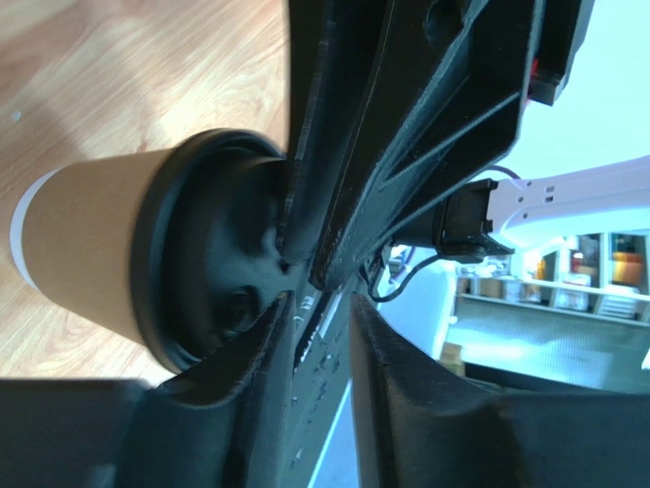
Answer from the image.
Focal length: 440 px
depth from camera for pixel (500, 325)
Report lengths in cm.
411.2

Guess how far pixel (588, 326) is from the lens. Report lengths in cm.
396.0

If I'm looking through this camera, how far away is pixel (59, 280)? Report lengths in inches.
6.1

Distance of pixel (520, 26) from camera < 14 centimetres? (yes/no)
yes

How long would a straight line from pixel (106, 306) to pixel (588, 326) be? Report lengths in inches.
181.2

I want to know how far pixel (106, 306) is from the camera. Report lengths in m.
0.137

